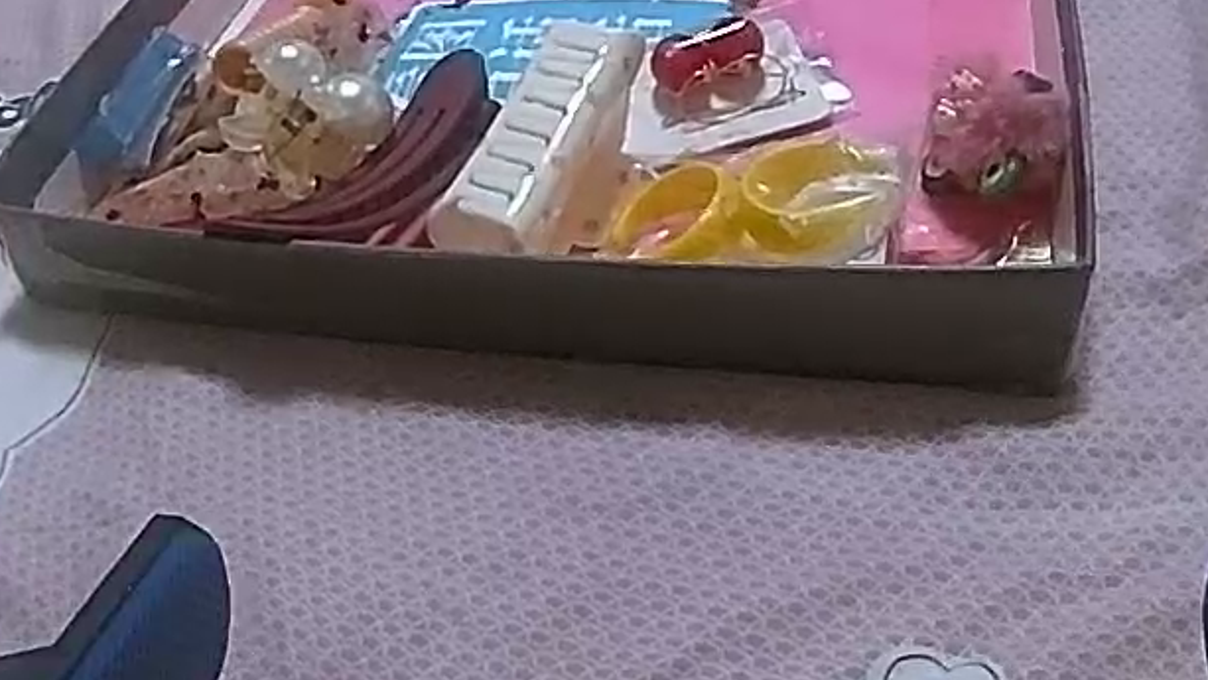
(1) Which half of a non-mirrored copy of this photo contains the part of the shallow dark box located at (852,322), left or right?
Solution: right
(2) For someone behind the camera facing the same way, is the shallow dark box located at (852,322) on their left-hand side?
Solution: no
